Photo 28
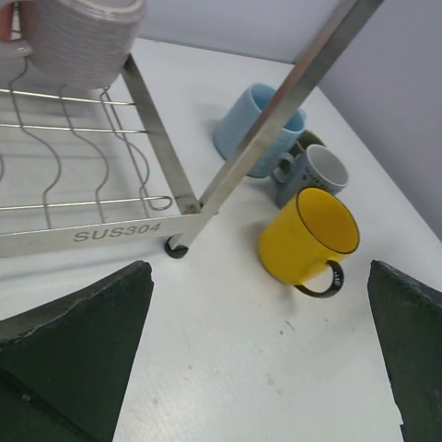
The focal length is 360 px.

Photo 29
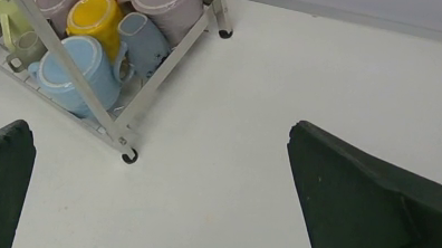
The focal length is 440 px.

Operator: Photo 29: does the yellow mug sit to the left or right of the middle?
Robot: Left.
